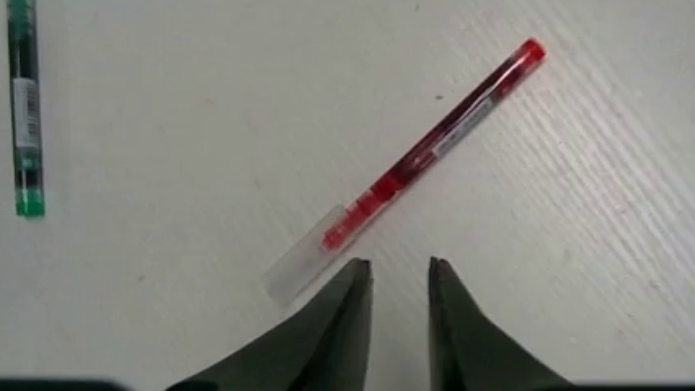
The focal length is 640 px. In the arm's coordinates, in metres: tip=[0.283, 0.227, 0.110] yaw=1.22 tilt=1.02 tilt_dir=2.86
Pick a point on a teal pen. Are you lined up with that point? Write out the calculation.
Teal pen: at (22, 82)
Spot straight below the gripper: (441, 278)
Gap right in the image ≈ -0.180 m
Gap up in the image ≈ 0.082 m
Image right, in the arm's axes = (cos(yaw), sin(yaw)) = (cos(1.22), sin(1.22)) = (0.344, 0.939)
Image up, in the arm's axes = (-sin(yaw), cos(yaw)) = (-0.939, 0.344)
Move = gap right × image right + gap up × image up = -0.180 × (0.344, 0.939) + 0.082 × (-0.939, 0.344) = (-0.139, -0.141) m
New position = tip + move = (0.283, 0.227) + (-0.139, -0.141) = (0.144, 0.086) m
Distance to move = √((-0.139)² + (-0.141)²) = 0.198 m
Lined up (within 0.02 m)? 0.198 ≥ 0.02, so no
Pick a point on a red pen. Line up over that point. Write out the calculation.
Red pen: at (426, 152)
Spot straight below the gripper: (441, 278)
Gap right in the image ≈ -0.006 m
Gap up in the image ≈ 0.048 m
Image right, in the arm's axes = (cos(yaw), sin(yaw)) = (cos(1.22), sin(1.22)) = (0.344, 0.939)
Image up, in the arm's axes = (-sin(yaw), cos(yaw)) = (-0.939, 0.344)
Move = gap right × image right + gap up × image up = -0.006 × (0.344, 0.939) + 0.048 × (-0.939, 0.344) = (-0.047, 0.011) m
New position = tip + move = (0.283, 0.227) + (-0.047, 0.011) = (0.236, 0.238) m
Distance to move = √((-0.047)² + 0.011²) = 0.048 m
Lined up to begin with (within 0.02 m)? 0.048 ≥ 0.02, so no
